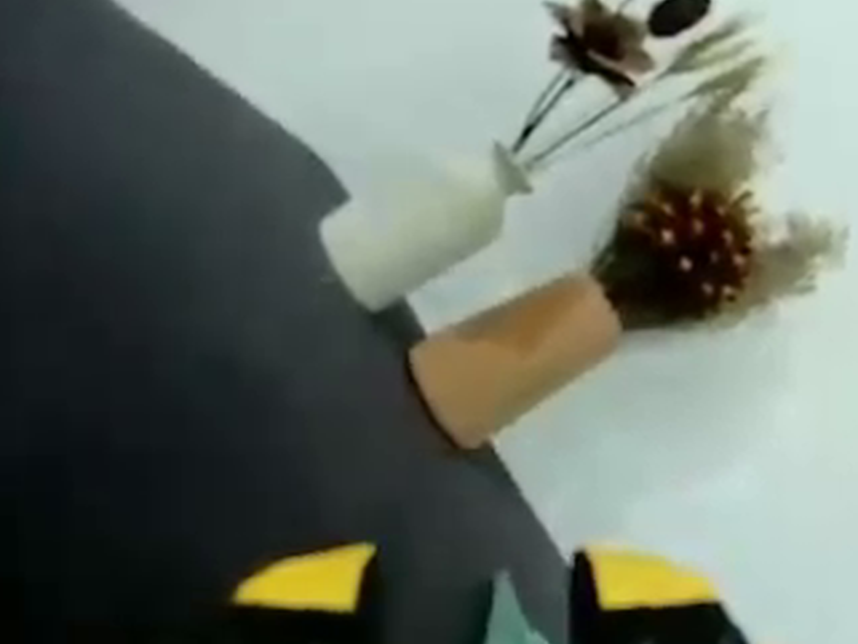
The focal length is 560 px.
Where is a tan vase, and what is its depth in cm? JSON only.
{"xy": [485, 370], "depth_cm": 37.2}
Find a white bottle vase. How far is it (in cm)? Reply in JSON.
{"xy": [394, 239], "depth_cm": 35.8}
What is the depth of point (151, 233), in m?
0.16
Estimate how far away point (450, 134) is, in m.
0.53
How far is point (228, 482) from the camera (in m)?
0.13
